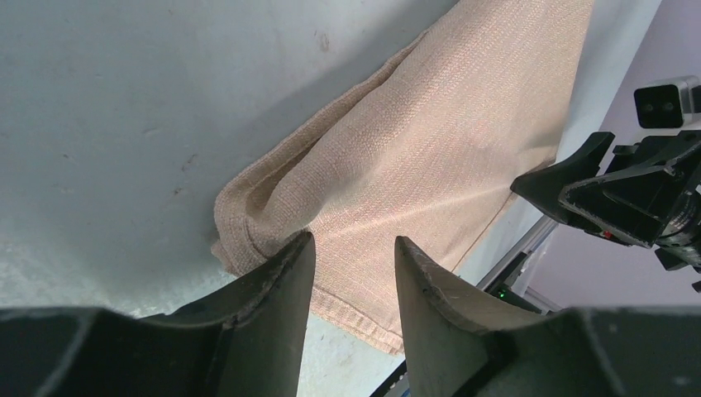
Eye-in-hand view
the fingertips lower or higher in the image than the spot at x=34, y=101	Lower.
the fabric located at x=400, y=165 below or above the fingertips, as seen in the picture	Above.
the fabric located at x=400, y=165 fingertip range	5.0 centimetres.
